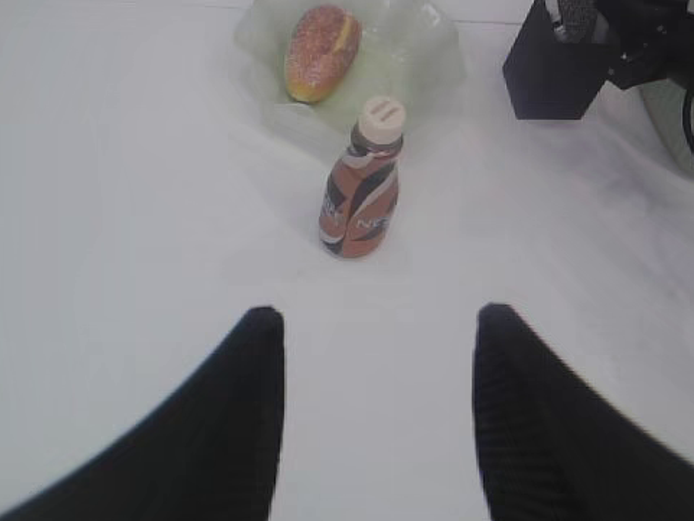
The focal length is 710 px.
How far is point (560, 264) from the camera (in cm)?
62.8
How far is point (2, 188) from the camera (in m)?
0.585
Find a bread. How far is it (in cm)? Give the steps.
Position in the image: (326, 35)
Endpoints: (303, 102), (337, 7)
Apparent size = sqrt((337 - 303)^2 + (102 - 7)^2) = 101 px
Actual size ≈ 9.9 cm
Distance = focal length * actual size / apparent size = 710 * 9.9 / 101 = 69.6 cm
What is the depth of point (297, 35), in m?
0.664
